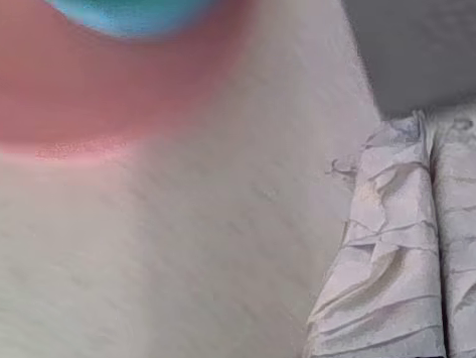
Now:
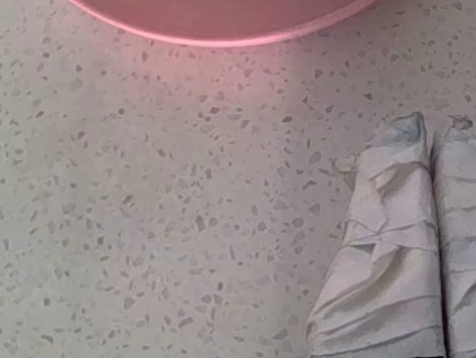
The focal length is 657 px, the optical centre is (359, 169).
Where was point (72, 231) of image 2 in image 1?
out of view
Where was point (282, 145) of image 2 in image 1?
[136, 215]
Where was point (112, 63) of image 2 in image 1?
out of view
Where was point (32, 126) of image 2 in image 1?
out of view
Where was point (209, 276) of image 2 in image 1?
[93, 323]
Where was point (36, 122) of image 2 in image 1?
out of view
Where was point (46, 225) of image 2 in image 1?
out of view
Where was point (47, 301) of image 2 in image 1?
out of view
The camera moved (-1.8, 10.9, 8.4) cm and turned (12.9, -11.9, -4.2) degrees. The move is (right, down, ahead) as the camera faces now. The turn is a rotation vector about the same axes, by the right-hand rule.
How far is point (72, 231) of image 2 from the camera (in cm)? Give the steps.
Match in image 1: out of view, so can't triangulate
Estimated depth ≈ 26.4 cm
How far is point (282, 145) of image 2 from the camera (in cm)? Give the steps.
Match in image 1: (136, 215)
Lens distortion: small
With the camera's turn undone = (136, 215) rotated by (-12.9, 11.9, 4.2) degrees = (267, 351)
Shift in y = 351 - 145 = 206 px
Pixels from centre = 351 - 169 = 182 px
Depth = (focal length * move down - pixels from centre * move ahead) / shift = (657 * 10.9 - 182 * 8.4) / 206 = (7161.3 - 1528.8) / 206 = 5632.5 / 206 = 27.3 cm
